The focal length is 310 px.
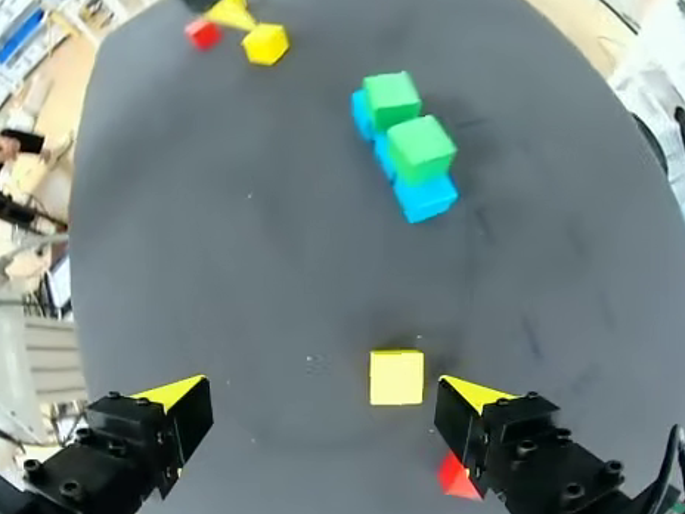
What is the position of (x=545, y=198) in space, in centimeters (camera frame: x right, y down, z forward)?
(16.7, -5.0, 21.5)

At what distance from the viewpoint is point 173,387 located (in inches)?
3.37

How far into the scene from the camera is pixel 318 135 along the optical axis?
0.242 meters

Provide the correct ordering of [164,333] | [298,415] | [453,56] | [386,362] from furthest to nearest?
[453,56], [164,333], [298,415], [386,362]

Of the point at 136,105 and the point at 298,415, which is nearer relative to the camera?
the point at 298,415

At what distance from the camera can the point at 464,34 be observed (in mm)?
266

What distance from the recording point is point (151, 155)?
25.6 cm

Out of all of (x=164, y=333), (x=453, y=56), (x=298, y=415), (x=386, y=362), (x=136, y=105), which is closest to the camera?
(x=386, y=362)

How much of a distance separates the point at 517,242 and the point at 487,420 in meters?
0.177

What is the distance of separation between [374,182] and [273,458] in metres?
0.217

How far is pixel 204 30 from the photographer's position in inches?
10.61

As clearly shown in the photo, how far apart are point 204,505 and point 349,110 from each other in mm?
358

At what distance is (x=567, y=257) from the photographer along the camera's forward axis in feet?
0.664

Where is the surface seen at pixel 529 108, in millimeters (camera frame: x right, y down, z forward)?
(180, -145, 236)

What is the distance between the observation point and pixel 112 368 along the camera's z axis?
0.687 ft

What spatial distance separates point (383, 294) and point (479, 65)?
0.826 feet

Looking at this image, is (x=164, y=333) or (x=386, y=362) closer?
(x=386, y=362)

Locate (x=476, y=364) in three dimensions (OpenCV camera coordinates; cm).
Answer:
(9.2, 7.3, 19.2)

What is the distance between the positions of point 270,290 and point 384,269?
0.080 m

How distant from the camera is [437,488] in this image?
0.563 ft

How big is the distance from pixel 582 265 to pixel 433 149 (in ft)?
0.531

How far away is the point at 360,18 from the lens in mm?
281

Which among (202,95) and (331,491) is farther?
(202,95)
